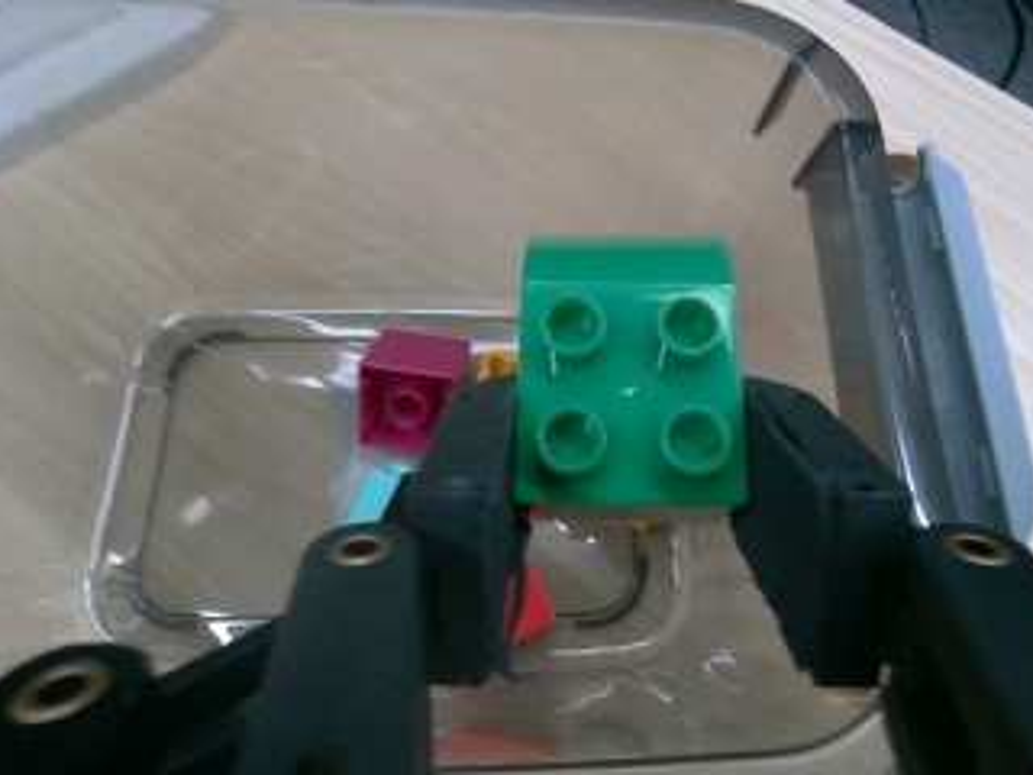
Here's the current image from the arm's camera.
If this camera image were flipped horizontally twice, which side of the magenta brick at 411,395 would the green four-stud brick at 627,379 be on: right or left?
right
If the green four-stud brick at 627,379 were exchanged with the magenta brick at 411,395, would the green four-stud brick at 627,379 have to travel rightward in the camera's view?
no
